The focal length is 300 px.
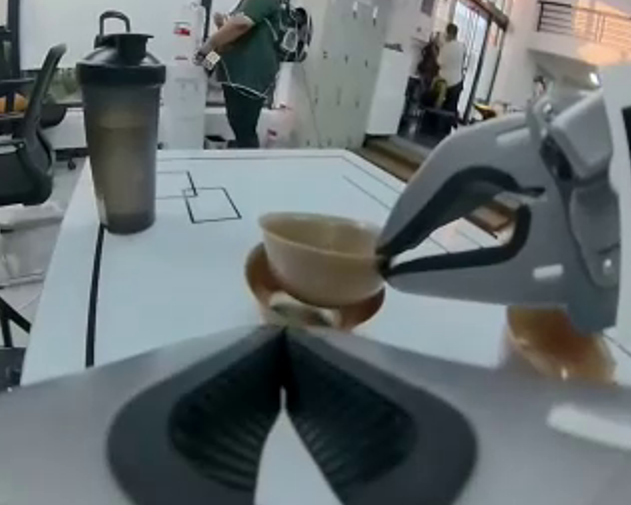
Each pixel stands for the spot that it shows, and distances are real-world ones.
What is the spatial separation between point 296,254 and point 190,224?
221 millimetres

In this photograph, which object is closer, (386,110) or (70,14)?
(70,14)

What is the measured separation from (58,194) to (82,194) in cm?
194.7

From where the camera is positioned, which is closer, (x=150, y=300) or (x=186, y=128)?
(x=150, y=300)

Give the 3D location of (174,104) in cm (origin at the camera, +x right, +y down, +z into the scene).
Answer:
(-109.1, -111.8, 197.2)

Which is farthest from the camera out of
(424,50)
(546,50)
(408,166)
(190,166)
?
(546,50)

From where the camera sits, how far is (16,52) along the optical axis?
1374 mm

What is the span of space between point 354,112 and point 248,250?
306.0 cm

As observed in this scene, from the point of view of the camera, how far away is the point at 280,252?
0.642 feet

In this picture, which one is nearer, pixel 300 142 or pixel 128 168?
pixel 128 168

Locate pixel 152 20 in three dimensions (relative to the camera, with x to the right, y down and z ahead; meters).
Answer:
(-1.434, -2.008, 1.902)

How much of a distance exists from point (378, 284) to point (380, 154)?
325.7cm

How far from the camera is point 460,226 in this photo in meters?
0.49

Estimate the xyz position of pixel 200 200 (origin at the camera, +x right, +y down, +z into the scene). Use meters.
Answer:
(-0.163, -0.070, 0.403)

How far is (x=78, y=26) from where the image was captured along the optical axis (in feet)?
5.17

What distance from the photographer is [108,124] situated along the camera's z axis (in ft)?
0.74

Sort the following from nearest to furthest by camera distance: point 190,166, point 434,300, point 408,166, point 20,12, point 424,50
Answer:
1. point 434,300
2. point 190,166
3. point 20,12
4. point 408,166
5. point 424,50

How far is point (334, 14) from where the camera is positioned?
2176 mm

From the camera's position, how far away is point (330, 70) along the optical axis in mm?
2515

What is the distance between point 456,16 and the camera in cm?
372.6

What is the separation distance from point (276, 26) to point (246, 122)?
674mm

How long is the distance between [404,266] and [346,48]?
9.851 feet

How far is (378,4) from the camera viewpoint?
7.669 feet
